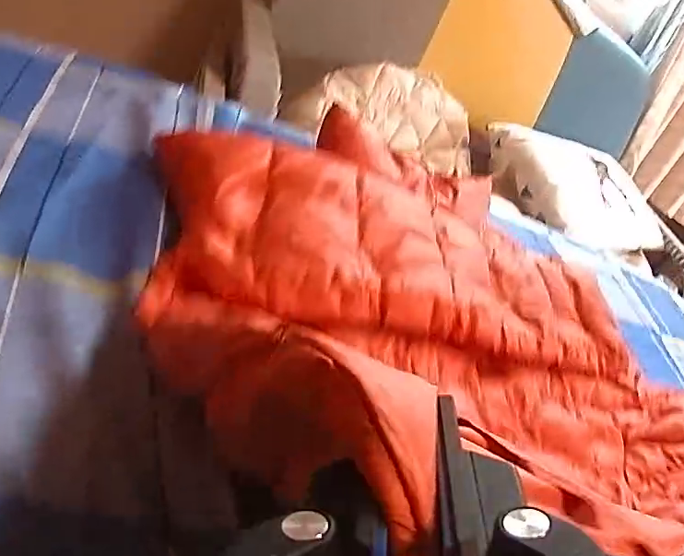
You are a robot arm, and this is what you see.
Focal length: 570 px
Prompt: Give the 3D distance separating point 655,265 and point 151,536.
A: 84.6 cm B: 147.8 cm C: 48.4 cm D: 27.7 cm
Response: B: 147.8 cm

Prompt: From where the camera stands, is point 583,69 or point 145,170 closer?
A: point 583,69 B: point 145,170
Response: B: point 145,170

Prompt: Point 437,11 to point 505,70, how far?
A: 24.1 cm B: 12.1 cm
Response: A: 24.1 cm

